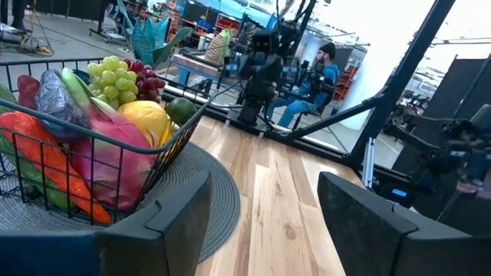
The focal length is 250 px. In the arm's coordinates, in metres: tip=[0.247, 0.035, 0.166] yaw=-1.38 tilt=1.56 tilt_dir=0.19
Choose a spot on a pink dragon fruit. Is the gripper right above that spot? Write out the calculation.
Pink dragon fruit: at (111, 125)
Spot straight below the gripper: below the picture
Error right in the picture: about -0.147 m
Error up in the picture: about 0.173 m
Picture right, in the arm's axes = (cos(yaw), sin(yaw)) = (cos(-1.38), sin(-1.38)) = (0.190, -0.982)
Picture up, in the arm's axes = (-sin(yaw), cos(yaw)) = (0.982, 0.190)
Move = error right * picture right + error up * picture up = -0.147 * (0.190, -0.982) + 0.173 * (0.982, 0.190) = (0.142, 0.177) m
Target = tip + move = (0.247, 0.035) + (0.142, 0.177) = (0.389, 0.212) m
Distance to move = sqrt(0.142^2 + 0.177^2) = 0.227 m
Lined up (within 0.02 m)? 0.227 >= 0.02, so no
